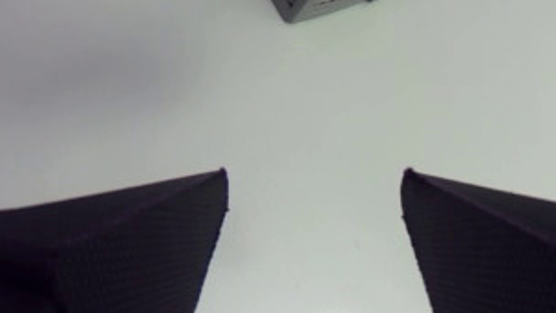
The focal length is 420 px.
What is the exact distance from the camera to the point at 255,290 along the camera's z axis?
0.227 meters

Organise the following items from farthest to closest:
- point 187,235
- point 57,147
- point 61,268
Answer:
point 57,147 > point 187,235 > point 61,268

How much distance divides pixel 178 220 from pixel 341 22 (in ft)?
0.703

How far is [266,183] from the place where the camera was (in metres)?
0.238

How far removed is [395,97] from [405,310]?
14.2cm

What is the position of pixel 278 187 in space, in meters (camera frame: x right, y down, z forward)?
(0.000, 0.018, 0.240)

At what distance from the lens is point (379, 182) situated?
0.844 ft

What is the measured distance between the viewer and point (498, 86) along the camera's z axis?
0.299 metres

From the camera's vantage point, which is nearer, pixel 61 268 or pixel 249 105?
pixel 61 268

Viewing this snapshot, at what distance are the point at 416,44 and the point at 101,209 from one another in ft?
0.864

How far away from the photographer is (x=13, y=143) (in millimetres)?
201

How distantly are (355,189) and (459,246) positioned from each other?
0.559 feet

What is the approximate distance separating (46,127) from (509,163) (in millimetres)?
320

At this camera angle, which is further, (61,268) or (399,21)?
(399,21)

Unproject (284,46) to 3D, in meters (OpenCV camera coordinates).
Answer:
(0.004, -0.068, 0.253)

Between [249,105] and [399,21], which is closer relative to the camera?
[249,105]

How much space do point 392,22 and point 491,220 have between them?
0.789ft

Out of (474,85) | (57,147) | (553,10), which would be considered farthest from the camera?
(553,10)

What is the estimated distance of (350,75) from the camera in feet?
0.864

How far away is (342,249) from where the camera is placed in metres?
0.244

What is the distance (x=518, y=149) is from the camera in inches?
11.62

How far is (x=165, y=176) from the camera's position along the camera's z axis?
8.80 inches

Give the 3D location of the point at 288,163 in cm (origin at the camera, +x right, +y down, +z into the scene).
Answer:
(0.6, 0.4, 24.3)
